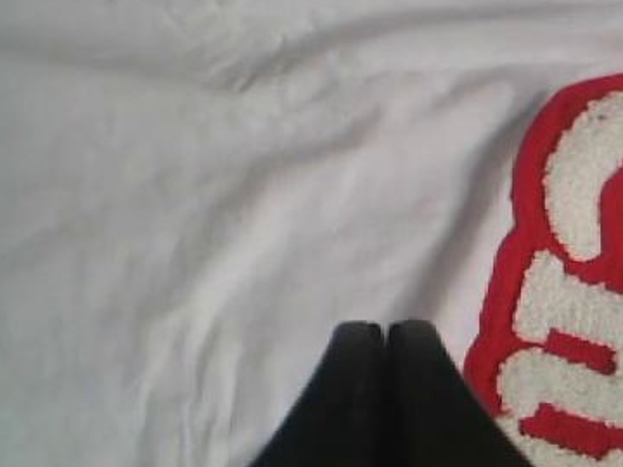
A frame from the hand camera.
Question: Compute the norm of the vector from the cloth @ (139, 113) to the spot at pixel (521, 388). Answer in cm. Format: JSON
Answer: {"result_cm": 16.7}

Question: Depth of the cloth @ (139, 113) minus depth of the spot at pixel (385, 417)? Answer in cm. Format: JSON
Answer: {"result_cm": 21.8}

Question: How far off is the spot at pixel (63, 38) from the spot at pixel (32, 234)? Answer in cm. Format: JSON
Answer: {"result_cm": 7.5}

Question: Who is nearer to the camera, the spot at pixel (521, 388) or the spot at pixel (63, 38)? Format: JSON
Answer: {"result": "spot at pixel (521, 388)"}

Question: How far off is the spot at pixel (0, 300) from whoever took this picture? Answer in cm. Format: JSON
Answer: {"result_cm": 34.0}

